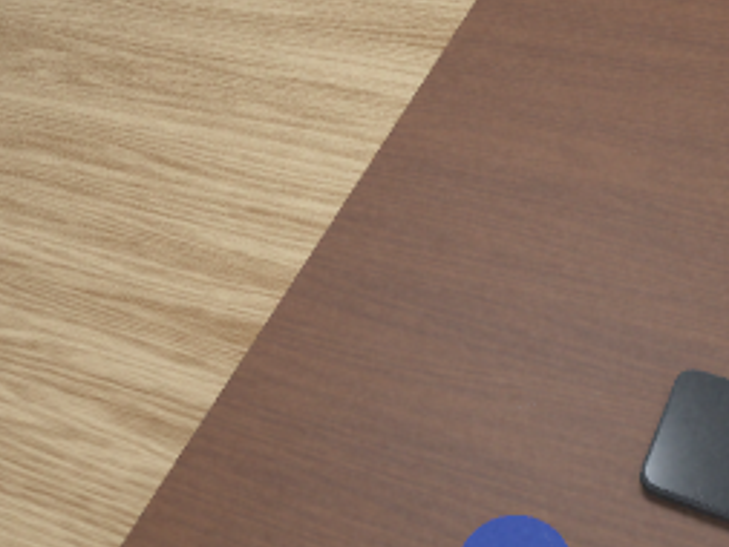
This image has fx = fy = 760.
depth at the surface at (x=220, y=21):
192.0 cm
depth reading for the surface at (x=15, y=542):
111.0 cm
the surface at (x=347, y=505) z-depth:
34.1 cm
